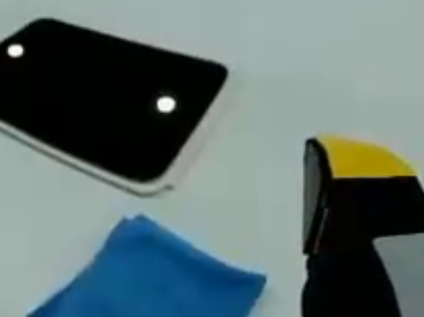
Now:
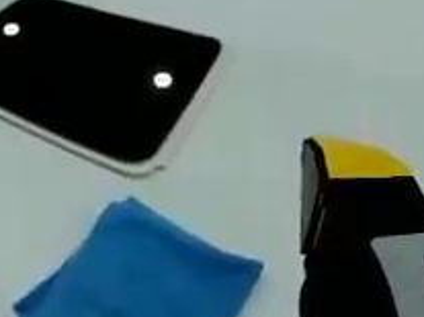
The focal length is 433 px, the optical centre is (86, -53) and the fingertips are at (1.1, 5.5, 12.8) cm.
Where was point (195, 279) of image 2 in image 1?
[201, 291]
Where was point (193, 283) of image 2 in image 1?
[199, 295]
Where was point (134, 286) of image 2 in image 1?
[144, 298]
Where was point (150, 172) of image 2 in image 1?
[159, 191]
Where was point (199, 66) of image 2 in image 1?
[206, 91]
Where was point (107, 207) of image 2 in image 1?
[118, 224]
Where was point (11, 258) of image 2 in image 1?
[22, 272]
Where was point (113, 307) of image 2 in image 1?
out of view
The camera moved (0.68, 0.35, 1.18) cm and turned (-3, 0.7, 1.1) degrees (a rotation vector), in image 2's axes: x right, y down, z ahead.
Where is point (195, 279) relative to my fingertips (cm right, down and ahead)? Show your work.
Same point in image 1: (201, 291)
Lens distortion: too large to triangulate
Estimated depth ≈ 16.9 cm
Right of the camera ≈ 5.6 cm
Down from the camera ≈ 17.1 cm
From the fingertips = (right, down, depth) - fingertips = (5.6, 17.1, 16.9) - (1.1, 5.5, 12.8) = (4.5, 11.6, 4.1) cm
Between the fingers? no
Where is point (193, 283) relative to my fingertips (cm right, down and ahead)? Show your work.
Same point in image 1: (199, 295)
Lens distortion: too large to triangulate
Estimated depth ≈ 16.7 cm
Right of the camera ≈ 5.5 cm
Down from the camera ≈ 17.2 cm
From the fingertips = (right, down, depth) - fingertips = (5.5, 17.2, 16.7) - (1.1, 5.5, 12.8) = (4.4, 11.7, 3.9) cm
Between the fingers? no
